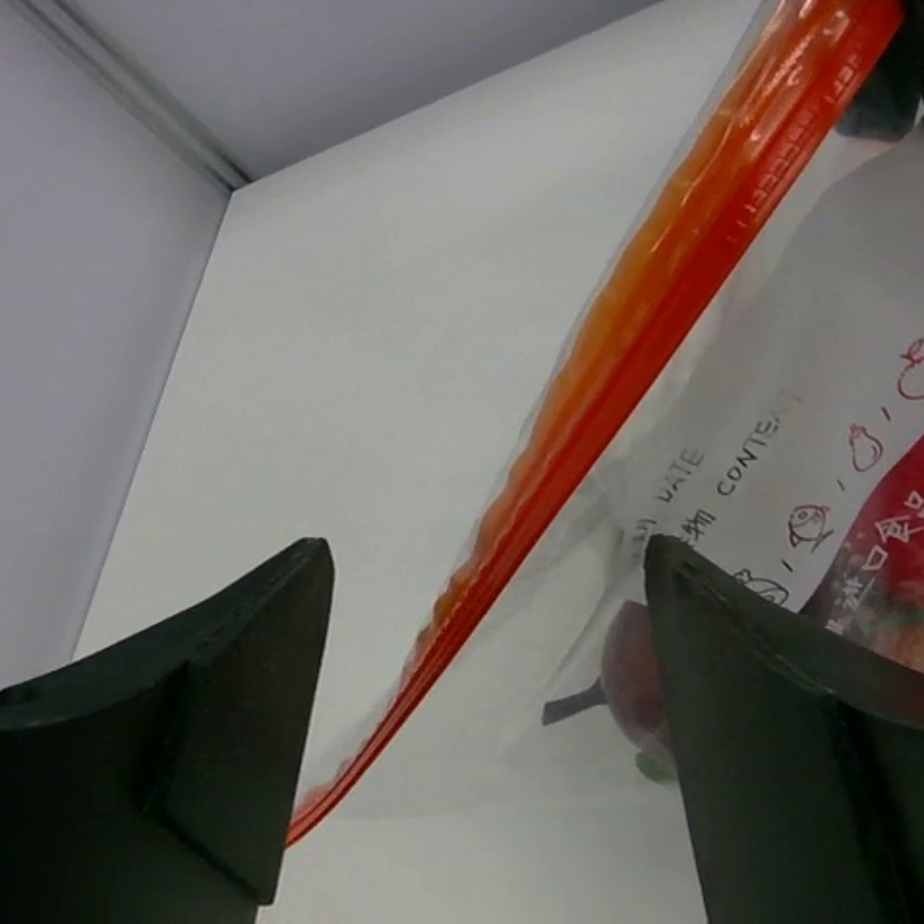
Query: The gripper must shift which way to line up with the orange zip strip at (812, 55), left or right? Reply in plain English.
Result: Aligning the TCP with the orange zip strip at (812, 55) requires a shift to the right.
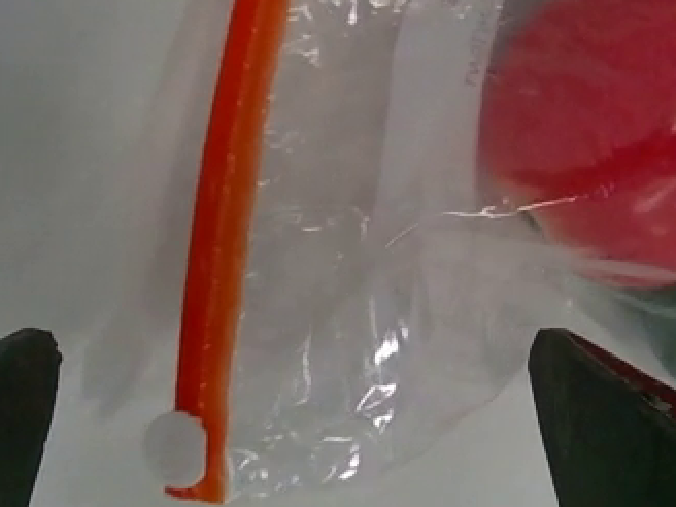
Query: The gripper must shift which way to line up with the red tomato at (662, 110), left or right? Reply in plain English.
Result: Aligning the TCP with the red tomato at (662, 110) requires a shift to the right.
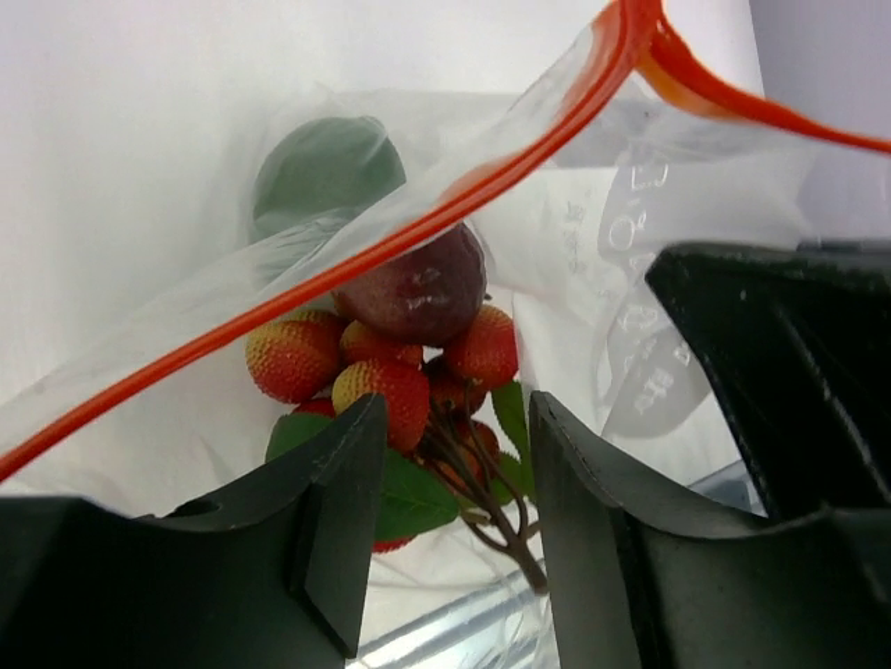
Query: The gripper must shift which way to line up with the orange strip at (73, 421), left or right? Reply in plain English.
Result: Aligning the TCP with the orange strip at (73, 421) requires a shift to the left.
